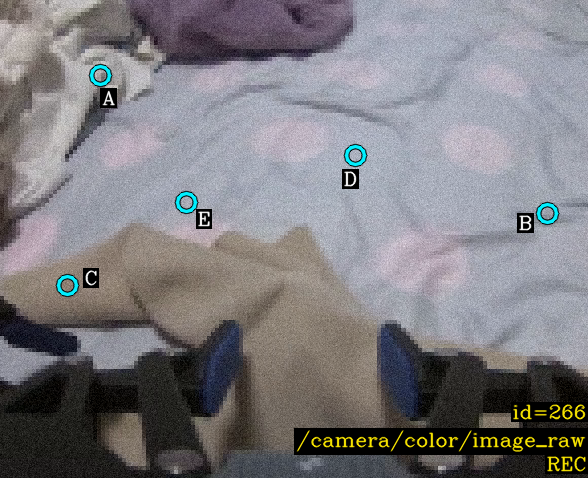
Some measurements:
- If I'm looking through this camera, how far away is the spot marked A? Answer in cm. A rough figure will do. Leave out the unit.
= 47
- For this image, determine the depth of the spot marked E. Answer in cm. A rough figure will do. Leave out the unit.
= 39
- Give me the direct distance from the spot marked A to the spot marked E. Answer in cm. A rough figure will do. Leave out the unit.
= 23
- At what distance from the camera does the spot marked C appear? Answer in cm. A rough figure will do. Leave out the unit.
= 32
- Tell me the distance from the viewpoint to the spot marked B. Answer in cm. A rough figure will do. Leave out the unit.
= 34
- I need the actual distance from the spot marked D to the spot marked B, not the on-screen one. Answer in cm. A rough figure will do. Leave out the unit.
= 18
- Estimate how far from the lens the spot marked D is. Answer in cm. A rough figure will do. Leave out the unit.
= 40
